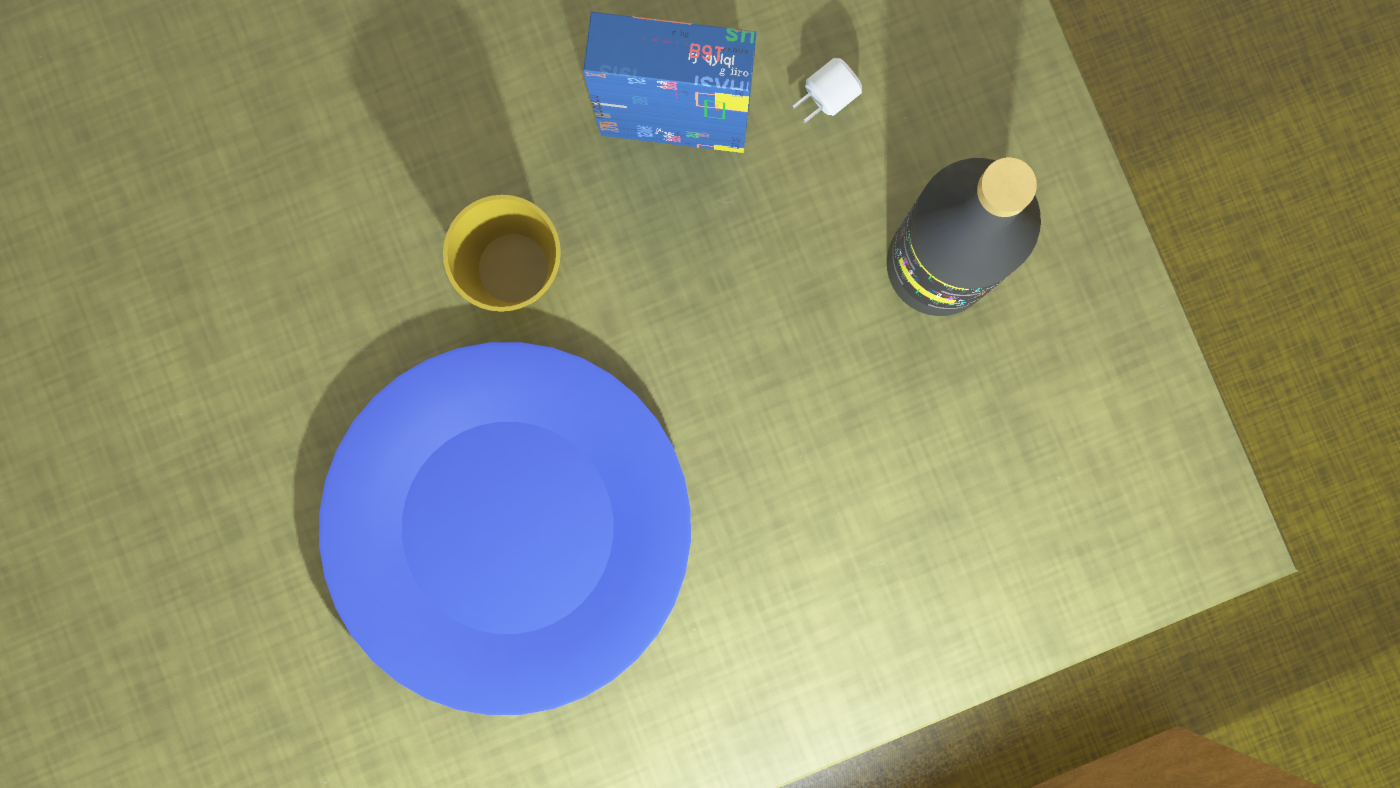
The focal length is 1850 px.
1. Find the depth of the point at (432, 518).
about 1.29 m
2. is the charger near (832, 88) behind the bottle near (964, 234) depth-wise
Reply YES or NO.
YES
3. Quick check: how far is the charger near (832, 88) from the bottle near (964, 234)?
about 0.25 m
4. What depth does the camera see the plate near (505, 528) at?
about 1.29 m
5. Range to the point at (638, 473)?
about 1.29 m
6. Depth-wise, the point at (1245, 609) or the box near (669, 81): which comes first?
the box near (669, 81)
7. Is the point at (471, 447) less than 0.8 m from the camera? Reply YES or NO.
NO
